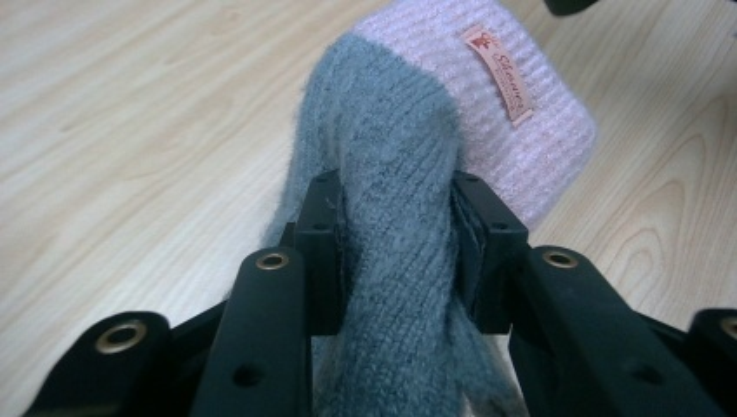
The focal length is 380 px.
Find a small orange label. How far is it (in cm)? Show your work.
Pixel: (482, 40)
Endpoints: (475, 26), (528, 117)
Size in pixels = sqrt((528 - 475)**2 + (117 - 26)**2) = 105 px
True size ~ 2.8 cm
Distance = focal length * true size / size in pixels = 380 * 2.8 / 105 = 10.1 cm
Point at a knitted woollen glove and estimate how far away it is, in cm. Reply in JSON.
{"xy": [405, 122], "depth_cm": 8.9}
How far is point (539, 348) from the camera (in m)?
0.07
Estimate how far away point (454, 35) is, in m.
0.10
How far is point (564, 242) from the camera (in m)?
0.19
